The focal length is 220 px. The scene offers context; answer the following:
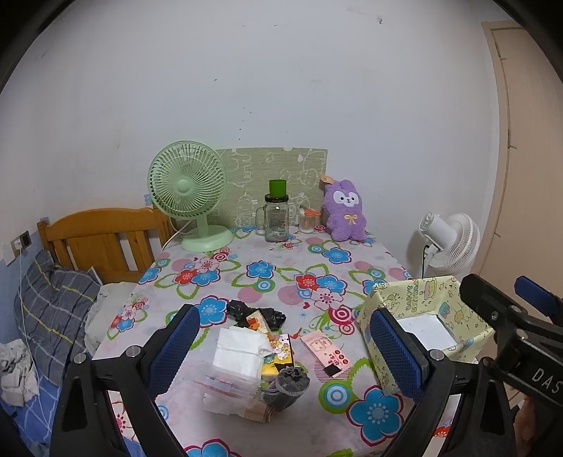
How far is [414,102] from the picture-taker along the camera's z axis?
1.992 feet

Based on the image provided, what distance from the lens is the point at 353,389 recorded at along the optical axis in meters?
0.25

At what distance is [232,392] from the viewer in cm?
22.8

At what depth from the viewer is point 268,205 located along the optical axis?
0.63m

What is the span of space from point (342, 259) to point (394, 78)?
0.73m

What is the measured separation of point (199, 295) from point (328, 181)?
1.791 ft

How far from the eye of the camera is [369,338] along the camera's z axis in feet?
1.00

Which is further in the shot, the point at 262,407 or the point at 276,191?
the point at 276,191

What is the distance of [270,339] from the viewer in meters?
0.30

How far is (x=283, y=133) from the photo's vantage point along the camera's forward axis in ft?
2.14

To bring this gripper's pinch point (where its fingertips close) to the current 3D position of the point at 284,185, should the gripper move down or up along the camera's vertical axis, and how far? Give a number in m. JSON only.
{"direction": "up", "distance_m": 0.210}

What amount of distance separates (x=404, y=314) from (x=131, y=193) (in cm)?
93.1

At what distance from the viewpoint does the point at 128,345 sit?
28.9cm

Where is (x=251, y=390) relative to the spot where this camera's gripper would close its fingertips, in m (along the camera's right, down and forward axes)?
(-0.042, 0.157, 0.108)

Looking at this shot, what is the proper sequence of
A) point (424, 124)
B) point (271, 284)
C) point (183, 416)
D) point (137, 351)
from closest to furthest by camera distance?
point (137, 351) < point (183, 416) < point (271, 284) < point (424, 124)

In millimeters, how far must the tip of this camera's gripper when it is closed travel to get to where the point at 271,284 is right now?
353

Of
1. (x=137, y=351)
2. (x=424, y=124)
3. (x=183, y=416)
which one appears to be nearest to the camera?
(x=137, y=351)

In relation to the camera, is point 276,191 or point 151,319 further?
point 276,191

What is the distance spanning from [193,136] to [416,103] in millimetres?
862

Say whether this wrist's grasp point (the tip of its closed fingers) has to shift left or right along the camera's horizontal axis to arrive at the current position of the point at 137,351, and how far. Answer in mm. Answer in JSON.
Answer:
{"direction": "left", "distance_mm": 58}

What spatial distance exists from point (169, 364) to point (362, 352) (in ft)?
1.06

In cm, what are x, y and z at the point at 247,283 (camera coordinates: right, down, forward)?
(-8.3, 8.6, 48.1)

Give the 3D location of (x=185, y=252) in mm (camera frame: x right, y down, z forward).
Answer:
(-292, 21, 601)

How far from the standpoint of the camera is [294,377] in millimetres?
222

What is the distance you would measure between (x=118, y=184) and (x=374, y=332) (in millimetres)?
928

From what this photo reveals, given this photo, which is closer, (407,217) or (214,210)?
(214,210)

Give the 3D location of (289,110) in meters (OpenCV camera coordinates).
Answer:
(0.018, -0.448, 0.619)
